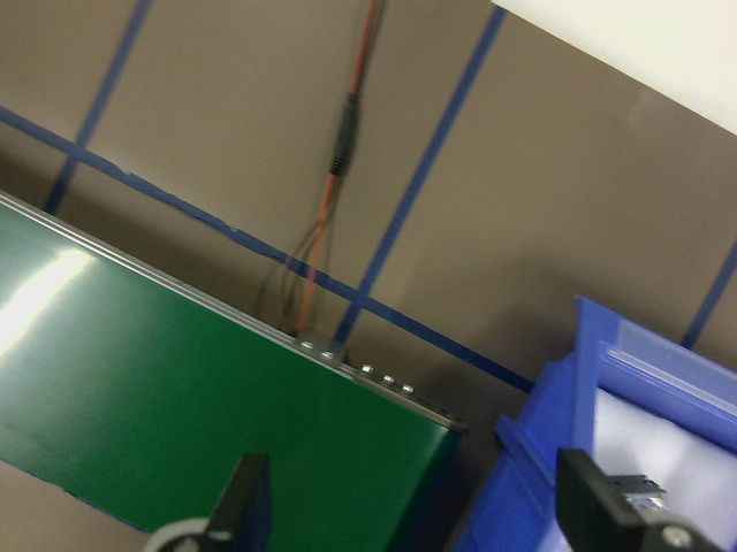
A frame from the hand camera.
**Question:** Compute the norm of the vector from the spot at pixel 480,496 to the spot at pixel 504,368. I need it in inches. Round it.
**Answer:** 4 inches

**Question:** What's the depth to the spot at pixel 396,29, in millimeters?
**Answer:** 396 millimeters

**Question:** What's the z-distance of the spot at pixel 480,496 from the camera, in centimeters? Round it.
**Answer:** 42 centimeters

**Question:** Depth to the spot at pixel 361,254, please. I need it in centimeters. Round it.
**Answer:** 41 centimeters

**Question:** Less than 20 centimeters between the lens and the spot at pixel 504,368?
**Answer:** no

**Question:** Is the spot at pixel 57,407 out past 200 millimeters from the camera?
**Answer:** yes

